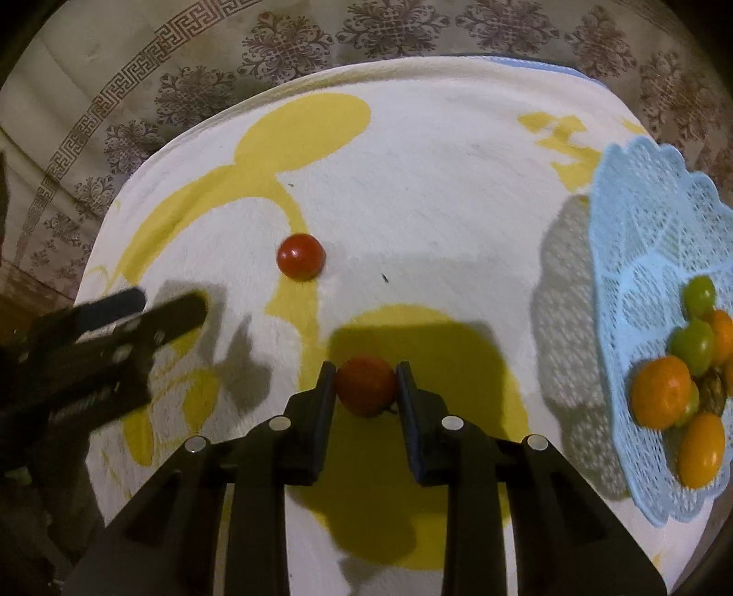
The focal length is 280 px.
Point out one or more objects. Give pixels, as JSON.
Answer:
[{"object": "light blue lace basket", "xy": [651, 216]}, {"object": "patterned carpet", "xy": [284, 41]}]

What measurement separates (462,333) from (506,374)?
3.2 centimetres

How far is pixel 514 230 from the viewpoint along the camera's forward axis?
148 mm

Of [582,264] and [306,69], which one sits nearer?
[582,264]

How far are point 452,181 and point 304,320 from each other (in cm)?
13.2

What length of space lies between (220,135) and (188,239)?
0.163 m

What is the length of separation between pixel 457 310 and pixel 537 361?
2.06 inches

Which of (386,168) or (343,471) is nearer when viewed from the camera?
(343,471)

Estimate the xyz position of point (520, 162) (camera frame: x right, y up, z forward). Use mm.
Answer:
(109, 96, 156)

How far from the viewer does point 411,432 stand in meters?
0.078

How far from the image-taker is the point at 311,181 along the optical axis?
203 mm

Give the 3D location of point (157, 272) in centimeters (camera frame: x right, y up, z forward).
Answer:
(-20.3, 2.7, 22.3)

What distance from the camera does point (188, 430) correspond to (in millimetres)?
166

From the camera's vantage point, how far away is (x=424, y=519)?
0.372 ft

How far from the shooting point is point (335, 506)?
0.418 ft

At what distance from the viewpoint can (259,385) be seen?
0.163 metres

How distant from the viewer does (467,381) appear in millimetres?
133

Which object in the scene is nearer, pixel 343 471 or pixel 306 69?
pixel 343 471
